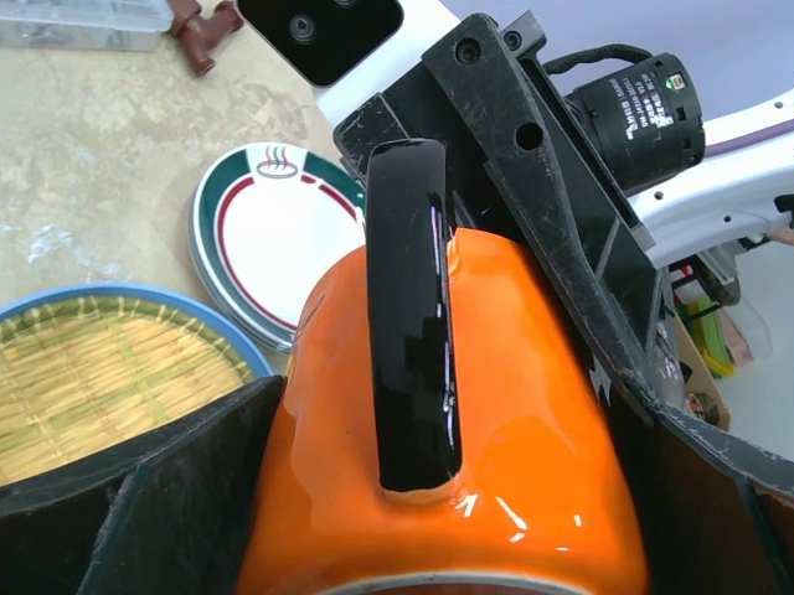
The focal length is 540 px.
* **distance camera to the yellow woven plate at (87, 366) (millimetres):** 319
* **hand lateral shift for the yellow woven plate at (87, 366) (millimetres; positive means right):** -224
